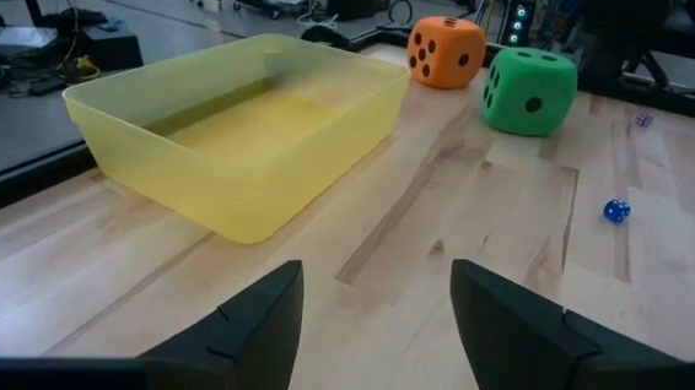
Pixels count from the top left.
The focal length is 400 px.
Would the spot at pixel (x=556, y=242) be farther from the viewpoint than the spot at pixel (x=195, y=31)? Yes or no? -> No.
I want to know how far the spot at pixel (x=351, y=120) is from the camera. (Unit: centimeters) -> ~31.7 centimetres.
Where along the depth axis is the spot at pixel (x=580, y=28), counting from the camera? (Unit: centimeters) -> ~60.9 centimetres.
Judging from the image, how far is the spot at pixel (x=351, y=120) from the spot at pixel (x=55, y=91)? (Unit: centimeters) -> ~283.3 centimetres.
